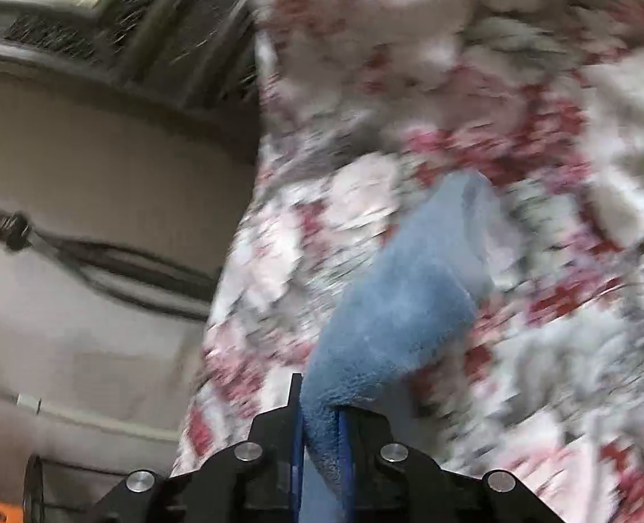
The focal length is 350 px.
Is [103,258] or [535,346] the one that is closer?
[535,346]

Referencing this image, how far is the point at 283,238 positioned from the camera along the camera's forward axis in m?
0.34

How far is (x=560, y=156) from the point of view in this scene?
16.8 cm

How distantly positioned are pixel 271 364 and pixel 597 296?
273 millimetres

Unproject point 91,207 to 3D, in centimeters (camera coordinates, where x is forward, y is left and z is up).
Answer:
(66.6, 52.1, 13.5)

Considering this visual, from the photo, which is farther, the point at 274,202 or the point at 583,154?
the point at 274,202

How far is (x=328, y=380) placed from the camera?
0.10m

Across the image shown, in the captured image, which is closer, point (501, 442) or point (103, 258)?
point (501, 442)

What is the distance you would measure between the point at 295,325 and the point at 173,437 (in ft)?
2.01

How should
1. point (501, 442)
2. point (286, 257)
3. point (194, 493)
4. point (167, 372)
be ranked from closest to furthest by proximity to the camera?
1. point (194, 493)
2. point (501, 442)
3. point (286, 257)
4. point (167, 372)

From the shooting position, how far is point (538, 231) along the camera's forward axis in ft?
0.56

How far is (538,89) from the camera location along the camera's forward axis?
185 mm

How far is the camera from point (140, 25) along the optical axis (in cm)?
35.5

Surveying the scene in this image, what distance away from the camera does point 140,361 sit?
0.80m

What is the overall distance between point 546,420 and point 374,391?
104 mm

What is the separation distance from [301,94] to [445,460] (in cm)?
34.8

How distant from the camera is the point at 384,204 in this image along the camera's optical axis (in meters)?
0.27

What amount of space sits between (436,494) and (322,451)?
4.5 cm

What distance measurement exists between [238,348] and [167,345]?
22.84 inches

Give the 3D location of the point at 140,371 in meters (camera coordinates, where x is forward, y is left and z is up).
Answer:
(0.808, 0.485, -0.282)

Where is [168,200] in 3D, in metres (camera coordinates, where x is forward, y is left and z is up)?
(0.753, 0.356, 0.148)

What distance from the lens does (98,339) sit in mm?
738

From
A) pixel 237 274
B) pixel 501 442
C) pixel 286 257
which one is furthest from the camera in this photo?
pixel 237 274
